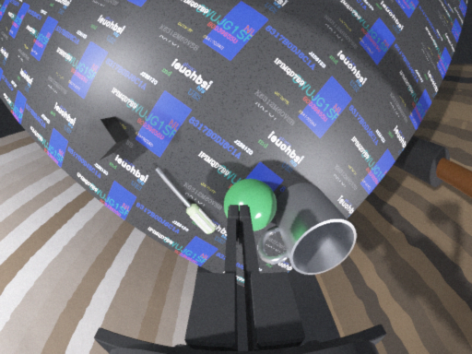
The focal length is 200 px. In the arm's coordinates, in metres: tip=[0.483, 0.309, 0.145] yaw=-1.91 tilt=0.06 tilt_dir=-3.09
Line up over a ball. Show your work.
Ball: at (254, 199)
Spot straight below the gripper: (234, 166)
Error right in the picture ≈ 0.021 m
Error up in the picture ≈ -0.018 m
Picture right, in the arm's axes = (cos(yaw), sin(yaw)) = (cos(-1.91), sin(-1.91)) = (-0.333, -0.943)
Picture up, in the arm's axes = (-sin(yaw), cos(yaw)) = (0.943, -0.333)
Move = error right · picture right + error up · picture up = 0.021 · (-0.333, -0.943) + (-0.018) · (0.943, -0.333) = (-0.024, -0.014) m
New position = tip + move = (0.483, 0.309) + (-0.024, -0.014) = (0.459, 0.295) m
Distance to move = √((-0.024)² + (-0.014)²) = 0.028 m
Lined up to begin with (within 0.02 m)? 0.028 ≥ 0.02, so no
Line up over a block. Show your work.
Block: at (106, 136)
Spot straight below the gripper: (234, 166)
Error right in the picture ≈ -0.161 m
Error up in the picture ≈ 0.053 m
Picture right, in the arm's axes = (cos(yaw), sin(yaw)) = (cos(-1.91), sin(-1.91)) = (-0.333, -0.943)
Picture up, in the arm's axes = (-sin(yaw), cos(yaw)) = (0.943, -0.333)
Move = error right · picture right + error up · picture up = -0.161 · (-0.333, -0.943) + 0.053 · (0.943, -0.333) = (0.104, 0.134) m
New position = tip + move = (0.483, 0.309) + (0.104, 0.134) = (0.587, 0.443) m
Distance to move = √(0.104² + 0.134²) = 0.170 m
Lined up to begin with (within 0.02 m)? 0.170 ≥ 0.02, so no
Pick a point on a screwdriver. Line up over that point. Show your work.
Screwdriver: at (193, 208)
Spot straight below the gripper: (234, 166)
Error right in the picture ≈ -0.057 m
Error up in the picture ≈ -0.055 m
Picture right, in the arm's axes = (cos(yaw), sin(yaw)) = (cos(-1.91), sin(-1.91)) = (-0.333, -0.943)
Picture up, in the arm's axes = (-sin(yaw), cos(yaw)) = (0.943, -0.333)
Move = error right · picture right + error up · picture up = -0.057 · (-0.333, -0.943) + (-0.055) · (0.943, -0.333) = (-0.033, 0.072) m
New position = tip + move = (0.483, 0.309) + (-0.033, 0.072) = (0.450, 0.381) m
Distance to move = √((-0.033)² + 0.072²) = 0.079 m
Lined up to begin with (within 0.02 m)? 0.079 ≥ 0.02, so no
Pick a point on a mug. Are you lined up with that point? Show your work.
Mug: at (301, 218)
Spot straight below the gripper: (234, 166)
Error right in the picture ≈ 0.073 m
Error up in the picture ≈ -0.034 m
Picture right, in the arm's axes = (cos(yaw), sin(yaw)) = (cos(-1.91), sin(-1.91)) = (-0.333, -0.943)
Picture up, in the arm's axes = (-sin(yaw), cos(yaw)) = (0.943, -0.333)
Move = error right · picture right + error up · picture up = 0.073 · (-0.333, -0.943) + (-0.034) · (0.943, -0.333) = (-0.056, -0.058) m
New position = tip + move = (0.483, 0.309) + (-0.056, -0.058) = (0.427, 0.251) m
Distance to move = √((-0.056)² + (-0.058)²) = 0.081 m
Lined up (within 0.02 m)? 0.081 ≥ 0.02, so no
